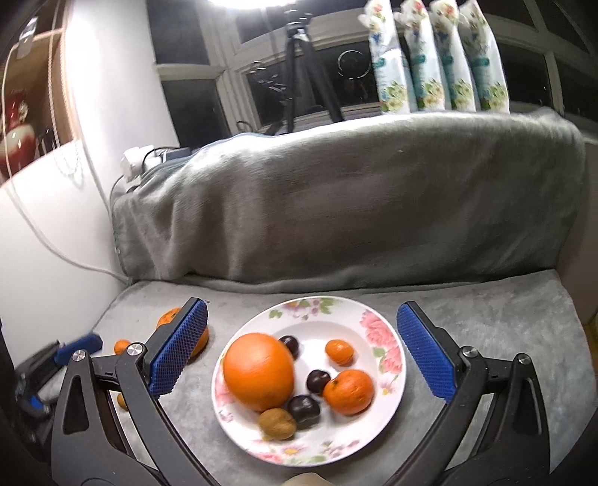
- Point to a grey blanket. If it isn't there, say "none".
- (486, 337)
